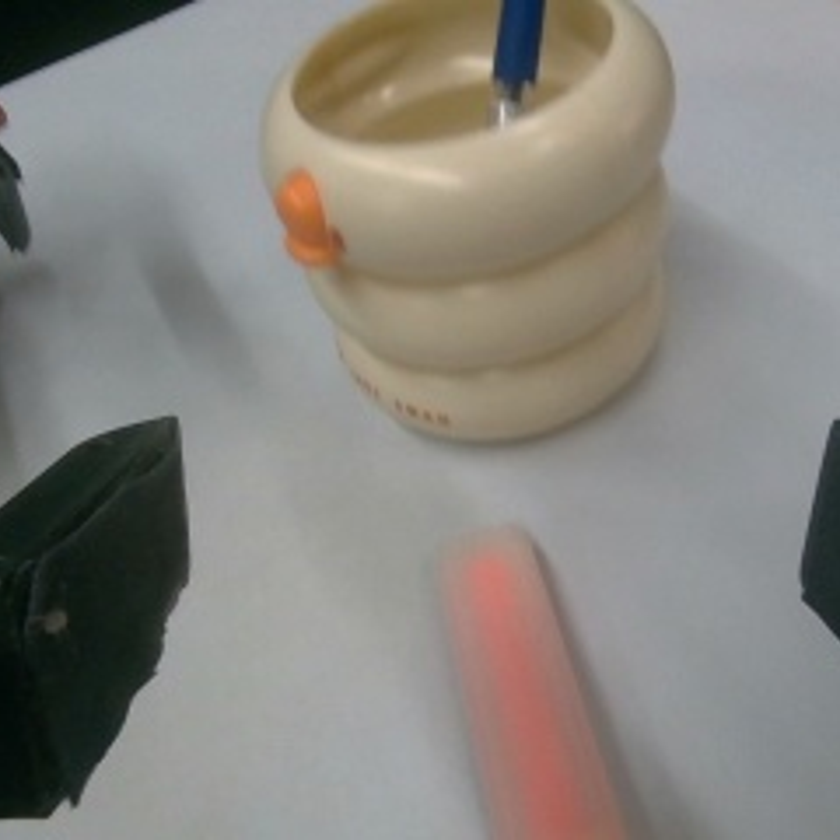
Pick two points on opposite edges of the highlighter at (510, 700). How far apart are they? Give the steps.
Physical size ≈ 2.8 cm
Endpoints: (467, 713), (581, 681)
Size in the image = sqrt((581 - 467)^2 + (713 - 681)^2) = 118 px
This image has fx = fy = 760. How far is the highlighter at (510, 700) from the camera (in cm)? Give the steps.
Distance = focal length * physical size / size in the image = 760 * 2.8 / 118 = 18.0 cm
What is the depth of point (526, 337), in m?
0.188
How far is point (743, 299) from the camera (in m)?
0.243
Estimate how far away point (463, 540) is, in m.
0.212
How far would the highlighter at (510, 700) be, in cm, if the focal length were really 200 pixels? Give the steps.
Distance = focal length * physical size / size in the image = 200 * 2.8 / 118 = 4.7 cm
